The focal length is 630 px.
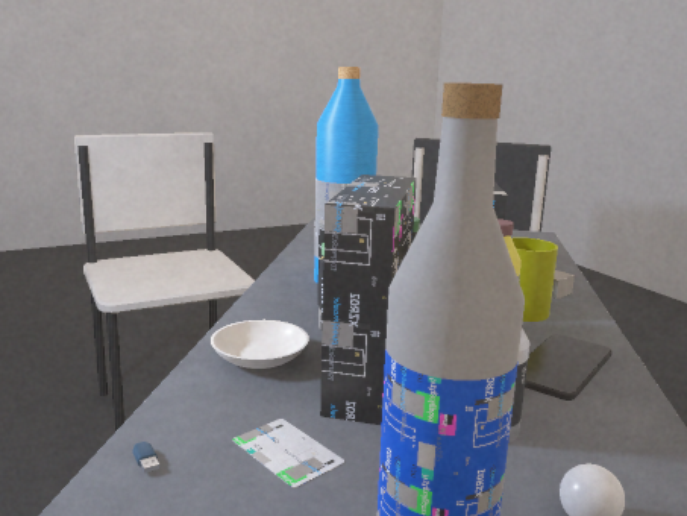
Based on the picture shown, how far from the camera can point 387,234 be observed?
1.711 feet

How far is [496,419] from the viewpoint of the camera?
13.84 inches

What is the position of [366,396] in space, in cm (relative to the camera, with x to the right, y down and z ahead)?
(2.0, 12.4, 56.7)

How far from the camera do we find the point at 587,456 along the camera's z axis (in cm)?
53.7

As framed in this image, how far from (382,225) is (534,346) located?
0.326 metres

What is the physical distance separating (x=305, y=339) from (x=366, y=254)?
19.6 cm

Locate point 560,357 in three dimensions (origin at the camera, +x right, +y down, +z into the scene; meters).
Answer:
(0.239, 0.110, 0.704)

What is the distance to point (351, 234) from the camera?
528 mm

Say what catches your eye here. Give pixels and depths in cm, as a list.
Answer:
- ball [592, 495]: 43.4 cm
- card [288, 453]: 52.5 cm
- phone [564, 366]: 68.2 cm
- USB stick [146, 456]: 49.9 cm

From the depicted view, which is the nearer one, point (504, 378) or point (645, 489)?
point (504, 378)

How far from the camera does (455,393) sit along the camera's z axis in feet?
1.113

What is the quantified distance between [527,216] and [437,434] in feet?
5.723

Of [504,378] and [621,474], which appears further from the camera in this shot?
[621,474]

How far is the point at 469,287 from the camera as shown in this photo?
0.328 meters

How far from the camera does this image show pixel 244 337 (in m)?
0.724

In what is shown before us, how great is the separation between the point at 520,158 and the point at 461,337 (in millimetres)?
1731

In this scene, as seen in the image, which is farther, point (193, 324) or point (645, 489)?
point (193, 324)

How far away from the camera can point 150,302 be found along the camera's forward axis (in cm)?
167.3
